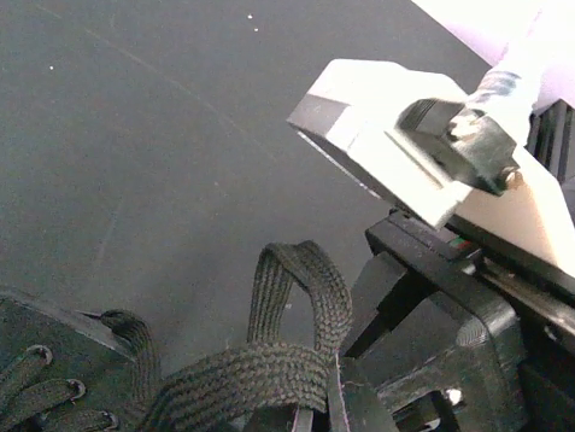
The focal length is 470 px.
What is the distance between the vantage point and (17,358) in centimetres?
16.3

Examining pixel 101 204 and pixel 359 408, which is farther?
pixel 101 204

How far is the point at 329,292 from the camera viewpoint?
0.331 feet

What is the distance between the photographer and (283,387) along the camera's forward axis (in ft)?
0.25

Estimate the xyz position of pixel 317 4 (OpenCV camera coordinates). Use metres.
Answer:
(0.028, -0.195, 0.435)

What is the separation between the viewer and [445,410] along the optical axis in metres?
0.13

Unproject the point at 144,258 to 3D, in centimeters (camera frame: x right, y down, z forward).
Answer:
(-7.2, 2.2, 24.4)

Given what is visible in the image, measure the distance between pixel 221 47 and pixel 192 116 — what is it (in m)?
0.07

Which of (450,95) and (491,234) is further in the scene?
(491,234)

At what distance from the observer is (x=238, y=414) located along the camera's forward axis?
2.75 inches

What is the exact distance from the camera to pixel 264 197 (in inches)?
11.68

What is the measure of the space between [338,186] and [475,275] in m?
0.20

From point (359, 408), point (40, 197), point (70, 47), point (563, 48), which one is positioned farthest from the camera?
point (563, 48)

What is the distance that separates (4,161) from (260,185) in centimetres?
13.7

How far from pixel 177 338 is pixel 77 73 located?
0.551 ft

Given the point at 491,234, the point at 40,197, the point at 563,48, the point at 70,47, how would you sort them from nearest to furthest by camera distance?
the point at 491,234 → the point at 40,197 → the point at 70,47 → the point at 563,48

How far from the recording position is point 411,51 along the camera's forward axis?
466 millimetres

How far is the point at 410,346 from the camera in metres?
0.13

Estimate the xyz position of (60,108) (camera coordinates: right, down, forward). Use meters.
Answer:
(-0.124, -0.059, 0.267)

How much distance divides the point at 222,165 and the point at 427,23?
0.34 m

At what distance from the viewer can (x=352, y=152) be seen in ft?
0.35

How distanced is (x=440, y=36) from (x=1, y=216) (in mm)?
459
